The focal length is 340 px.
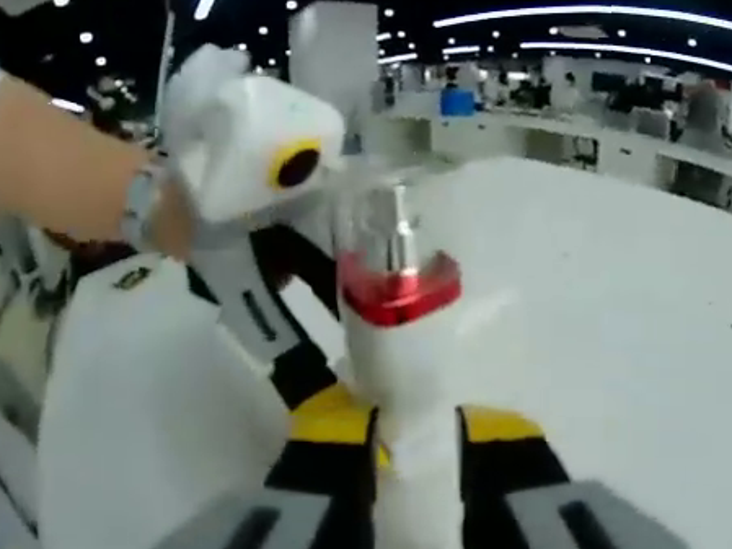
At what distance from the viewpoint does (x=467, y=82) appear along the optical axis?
146.80 inches

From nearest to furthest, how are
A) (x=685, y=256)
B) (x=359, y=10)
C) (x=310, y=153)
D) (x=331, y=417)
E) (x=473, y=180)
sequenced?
(x=331, y=417) < (x=310, y=153) < (x=685, y=256) < (x=473, y=180) < (x=359, y=10)

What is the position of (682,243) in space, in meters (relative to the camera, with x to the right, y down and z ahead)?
(0.525, -0.045, 0.386)

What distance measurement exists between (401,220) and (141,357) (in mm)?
315

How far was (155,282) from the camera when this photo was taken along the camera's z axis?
418 mm

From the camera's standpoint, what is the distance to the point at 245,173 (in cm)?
12.6

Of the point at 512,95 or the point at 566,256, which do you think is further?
the point at 512,95

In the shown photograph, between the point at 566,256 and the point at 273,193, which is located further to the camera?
the point at 566,256

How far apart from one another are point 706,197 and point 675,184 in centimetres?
34.3

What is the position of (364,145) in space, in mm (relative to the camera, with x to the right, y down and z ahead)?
(-45, -1421, 3595)

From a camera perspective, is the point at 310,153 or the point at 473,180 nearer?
the point at 310,153

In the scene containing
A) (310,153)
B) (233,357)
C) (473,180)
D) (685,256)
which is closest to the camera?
(310,153)

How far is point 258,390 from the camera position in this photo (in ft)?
0.807

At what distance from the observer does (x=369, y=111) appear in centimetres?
382.2

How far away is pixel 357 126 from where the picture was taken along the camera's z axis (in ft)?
12.460

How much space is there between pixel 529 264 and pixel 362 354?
330 mm

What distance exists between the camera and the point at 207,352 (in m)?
0.288

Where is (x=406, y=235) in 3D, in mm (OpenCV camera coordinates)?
(12, -12, 100)

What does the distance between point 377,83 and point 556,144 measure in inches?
87.60

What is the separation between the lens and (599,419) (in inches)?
7.03

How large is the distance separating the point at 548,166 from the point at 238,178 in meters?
1.006

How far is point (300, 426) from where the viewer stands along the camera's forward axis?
0.317 ft

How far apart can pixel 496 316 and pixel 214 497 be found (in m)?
0.275
